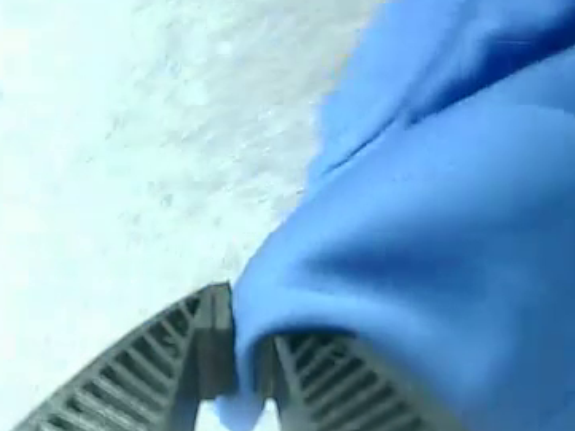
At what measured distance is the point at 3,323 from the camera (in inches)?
11.75

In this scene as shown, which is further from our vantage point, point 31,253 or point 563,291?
point 31,253

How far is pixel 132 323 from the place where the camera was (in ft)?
0.921

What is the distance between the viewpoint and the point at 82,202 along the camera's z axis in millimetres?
286

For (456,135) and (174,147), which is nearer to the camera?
(456,135)

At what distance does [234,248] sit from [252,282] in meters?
0.137

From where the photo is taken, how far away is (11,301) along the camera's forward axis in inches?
11.69

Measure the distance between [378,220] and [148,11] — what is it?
0.181m

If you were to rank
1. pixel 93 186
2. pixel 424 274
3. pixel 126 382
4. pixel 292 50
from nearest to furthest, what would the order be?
pixel 126 382
pixel 424 274
pixel 292 50
pixel 93 186

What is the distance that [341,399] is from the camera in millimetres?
102

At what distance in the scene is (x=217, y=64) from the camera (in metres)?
0.267

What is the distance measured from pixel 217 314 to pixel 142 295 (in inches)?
6.37

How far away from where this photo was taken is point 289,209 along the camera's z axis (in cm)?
26.0

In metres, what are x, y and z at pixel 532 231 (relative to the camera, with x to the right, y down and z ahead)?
(0.046, 0.003, 0.135)

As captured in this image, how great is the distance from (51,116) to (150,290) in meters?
0.082

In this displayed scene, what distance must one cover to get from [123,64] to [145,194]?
52 millimetres

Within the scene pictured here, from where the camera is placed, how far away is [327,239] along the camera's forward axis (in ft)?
0.419

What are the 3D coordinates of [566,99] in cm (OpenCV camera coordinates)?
(5.4, -2.3, 14.0)

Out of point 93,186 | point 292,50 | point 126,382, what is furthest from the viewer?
point 93,186

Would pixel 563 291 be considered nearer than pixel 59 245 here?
Yes

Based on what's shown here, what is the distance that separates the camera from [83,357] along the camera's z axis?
0.287 meters

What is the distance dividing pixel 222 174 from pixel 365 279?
0.487 feet

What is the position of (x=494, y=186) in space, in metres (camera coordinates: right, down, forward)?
(0.038, -0.005, 0.132)
